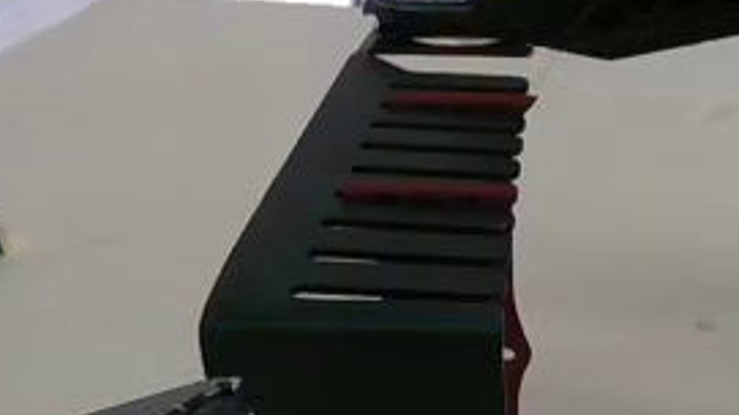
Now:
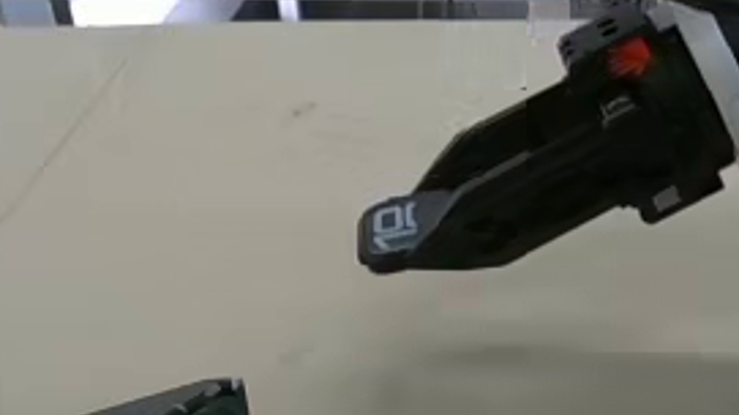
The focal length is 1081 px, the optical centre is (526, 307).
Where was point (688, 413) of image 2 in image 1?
out of view
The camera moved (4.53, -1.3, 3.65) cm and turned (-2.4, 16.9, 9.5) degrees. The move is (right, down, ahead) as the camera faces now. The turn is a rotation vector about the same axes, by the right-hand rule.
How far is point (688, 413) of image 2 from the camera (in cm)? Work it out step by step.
Same point in image 1: out of view, so can't triangulate
Depth ≈ 37.4 cm
